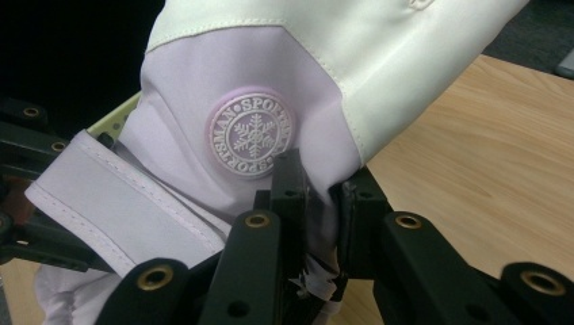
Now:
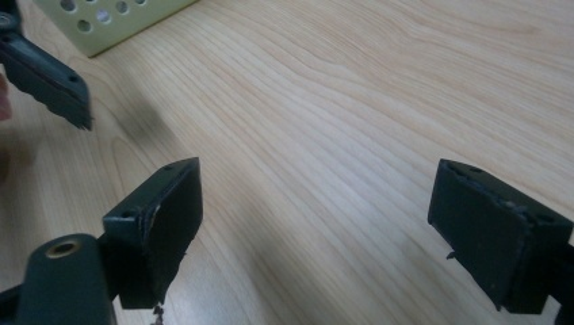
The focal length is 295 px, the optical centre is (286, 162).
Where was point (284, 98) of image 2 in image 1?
out of view
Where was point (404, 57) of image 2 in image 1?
out of view
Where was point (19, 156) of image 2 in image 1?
out of view
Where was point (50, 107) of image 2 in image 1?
out of view
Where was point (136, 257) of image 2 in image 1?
on the gripper
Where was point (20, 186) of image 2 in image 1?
out of view
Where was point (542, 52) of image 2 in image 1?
out of view
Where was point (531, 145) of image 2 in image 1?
out of view
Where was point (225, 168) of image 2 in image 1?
out of view
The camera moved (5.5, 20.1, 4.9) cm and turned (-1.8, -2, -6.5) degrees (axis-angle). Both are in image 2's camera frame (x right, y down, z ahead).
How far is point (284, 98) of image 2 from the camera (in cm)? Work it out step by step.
Same point in image 1: out of view, so can't triangulate
Depth by eye ≈ 17.0 cm
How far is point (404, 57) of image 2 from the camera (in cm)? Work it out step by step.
Same point in image 1: out of view, so can't triangulate
Depth by eye ≈ 17.4 cm
